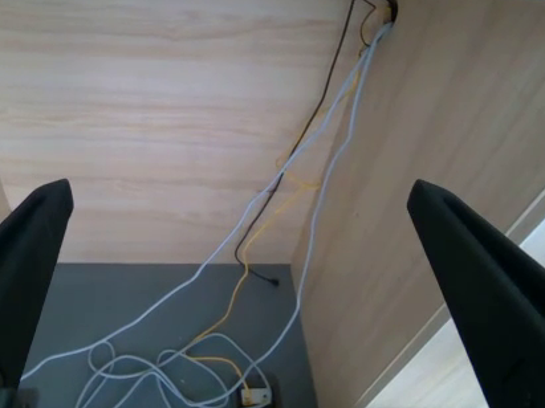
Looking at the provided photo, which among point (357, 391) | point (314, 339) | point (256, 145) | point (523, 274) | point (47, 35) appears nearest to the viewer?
point (523, 274)

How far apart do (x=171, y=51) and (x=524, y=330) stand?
0.77m

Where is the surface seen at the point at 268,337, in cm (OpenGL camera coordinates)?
(-1.1, -32.0, -107.5)

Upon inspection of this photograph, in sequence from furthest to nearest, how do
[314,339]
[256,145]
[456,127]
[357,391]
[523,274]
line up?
[314,339], [256,145], [357,391], [456,127], [523,274]

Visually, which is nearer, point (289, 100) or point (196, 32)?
point (196, 32)

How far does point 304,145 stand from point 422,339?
444 mm

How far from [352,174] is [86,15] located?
0.54 metres

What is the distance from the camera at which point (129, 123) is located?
0.85m

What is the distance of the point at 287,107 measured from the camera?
34.87 inches

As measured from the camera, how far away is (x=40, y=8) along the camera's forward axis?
0.68 metres

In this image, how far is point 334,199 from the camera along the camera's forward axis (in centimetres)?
95.6

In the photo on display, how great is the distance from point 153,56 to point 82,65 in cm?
12.3

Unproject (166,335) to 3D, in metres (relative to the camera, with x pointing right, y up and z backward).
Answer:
(-0.245, -0.310, -1.021)

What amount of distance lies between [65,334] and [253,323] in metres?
0.44

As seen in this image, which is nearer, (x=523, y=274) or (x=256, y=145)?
(x=523, y=274)

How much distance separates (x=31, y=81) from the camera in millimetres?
758

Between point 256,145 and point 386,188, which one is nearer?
point 386,188

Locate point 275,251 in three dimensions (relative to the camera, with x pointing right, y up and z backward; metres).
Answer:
(0.005, -0.128, -1.184)

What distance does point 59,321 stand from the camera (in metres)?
0.99

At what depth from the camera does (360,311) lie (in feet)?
2.73

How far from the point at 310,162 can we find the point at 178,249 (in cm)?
40.1

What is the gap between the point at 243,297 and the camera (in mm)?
1123

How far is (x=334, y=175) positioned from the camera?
96.0 centimetres
